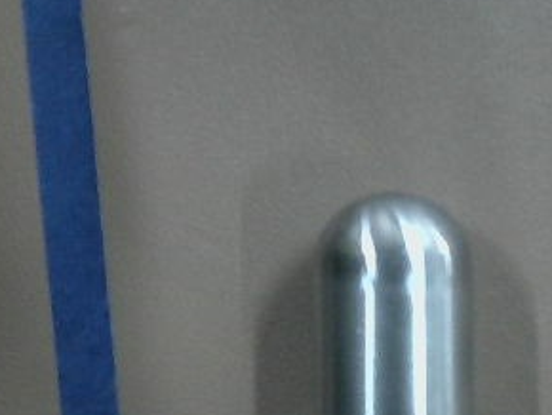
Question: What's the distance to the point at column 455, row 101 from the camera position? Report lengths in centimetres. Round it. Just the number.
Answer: 14

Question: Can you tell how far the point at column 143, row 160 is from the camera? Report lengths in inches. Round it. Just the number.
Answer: 6

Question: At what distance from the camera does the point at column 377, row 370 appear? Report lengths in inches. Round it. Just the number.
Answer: 5

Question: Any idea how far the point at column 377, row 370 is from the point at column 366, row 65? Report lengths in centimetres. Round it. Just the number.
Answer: 5

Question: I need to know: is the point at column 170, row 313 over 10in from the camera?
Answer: no

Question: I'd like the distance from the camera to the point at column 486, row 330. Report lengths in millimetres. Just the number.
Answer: 145

